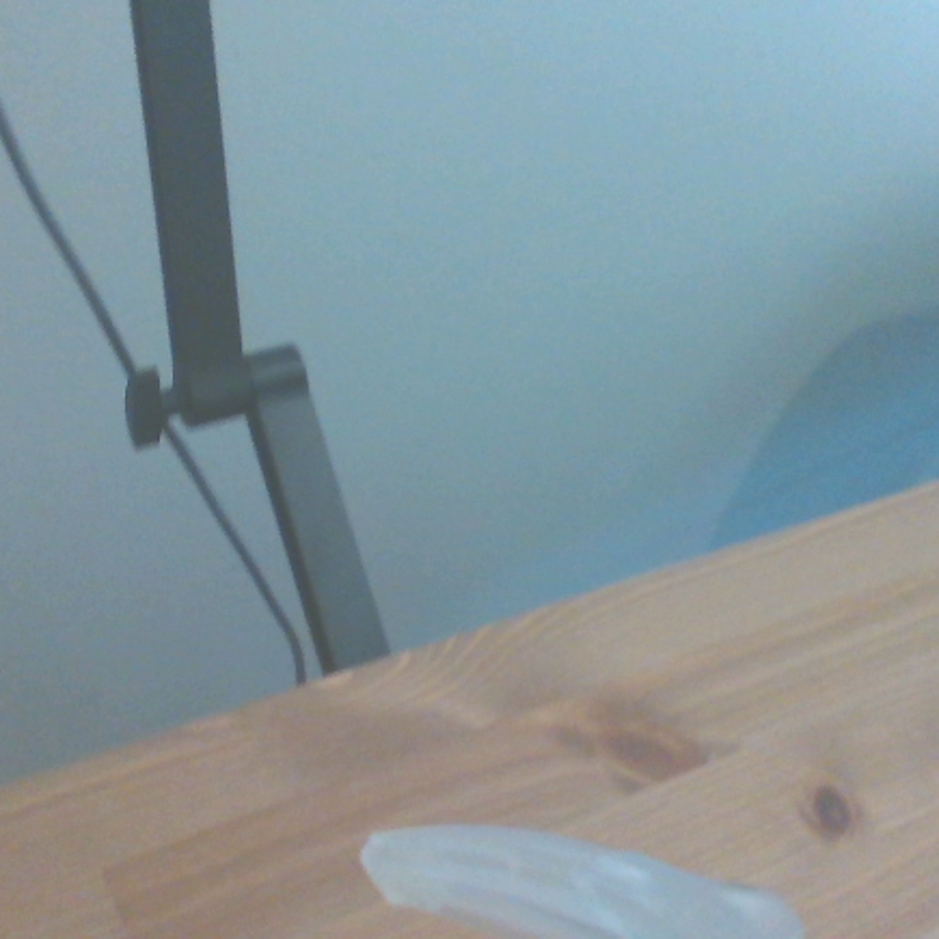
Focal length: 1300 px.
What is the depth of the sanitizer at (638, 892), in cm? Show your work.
Physical size ≈ 12.5 cm
Opposite edges: (368, 870), (785, 905)
Size in pixels = √((785 − 368)² + (905 − 870)²) = 418 px
Distance = focal length × physical size ÷ size in pixels = 1300 × 12.5 ÷ 418 = 38.9 cm
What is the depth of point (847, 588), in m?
0.508
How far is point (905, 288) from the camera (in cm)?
95.8
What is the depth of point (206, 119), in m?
0.462
